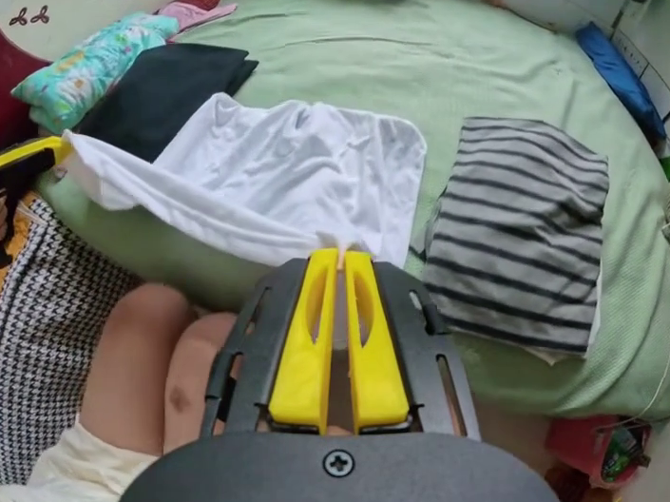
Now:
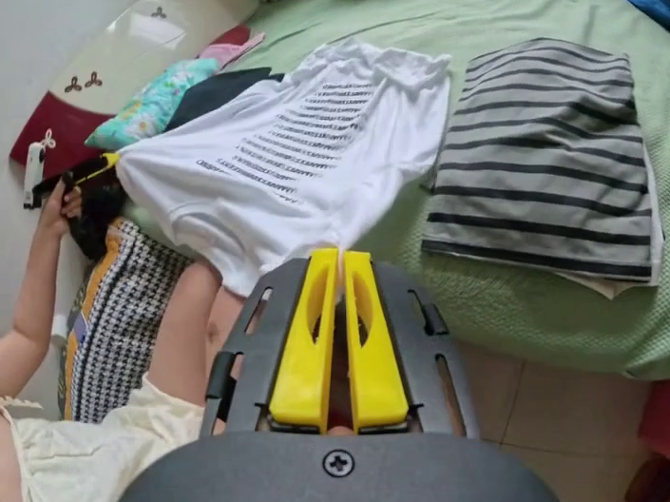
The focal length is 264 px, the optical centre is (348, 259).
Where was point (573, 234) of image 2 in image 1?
[538, 318]
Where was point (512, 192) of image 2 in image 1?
[498, 277]
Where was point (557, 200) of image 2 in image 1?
[532, 289]
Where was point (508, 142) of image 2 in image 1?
[502, 227]
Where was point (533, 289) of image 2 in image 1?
[495, 355]
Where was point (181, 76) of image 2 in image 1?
[135, 32]
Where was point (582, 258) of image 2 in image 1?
[540, 337]
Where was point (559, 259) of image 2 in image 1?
[524, 337]
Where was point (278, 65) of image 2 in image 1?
[249, 48]
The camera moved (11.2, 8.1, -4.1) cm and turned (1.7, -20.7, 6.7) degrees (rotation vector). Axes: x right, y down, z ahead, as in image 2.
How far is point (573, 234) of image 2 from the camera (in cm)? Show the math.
In image 1: (538, 318)
Lens distortion: too large to triangulate
Estimated depth ~ 23.3 cm
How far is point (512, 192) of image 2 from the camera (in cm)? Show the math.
In image 1: (498, 277)
Lens distortion: too large to triangulate
Estimated depth ~ 27.1 cm
